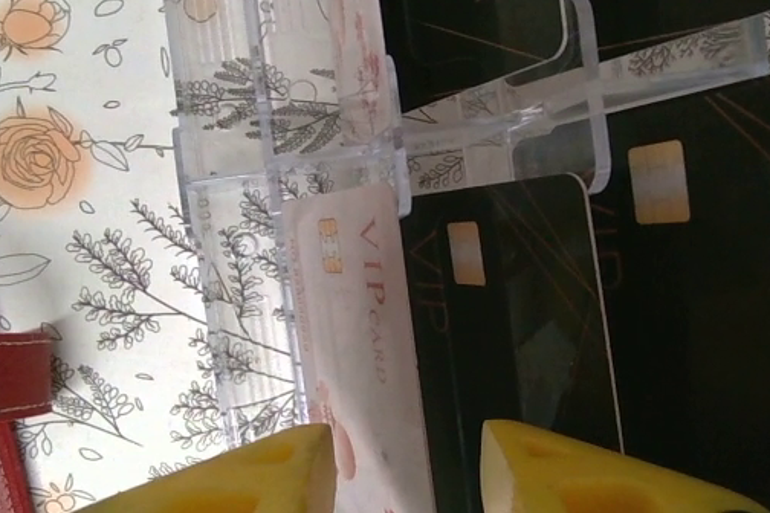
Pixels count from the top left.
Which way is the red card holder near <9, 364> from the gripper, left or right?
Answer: left
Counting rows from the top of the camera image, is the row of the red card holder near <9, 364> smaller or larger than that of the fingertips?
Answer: smaller
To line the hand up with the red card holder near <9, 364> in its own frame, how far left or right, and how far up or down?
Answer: 3.8 inches left, 0.9 inches down
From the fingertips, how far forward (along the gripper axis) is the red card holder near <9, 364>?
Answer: 1.9 inches
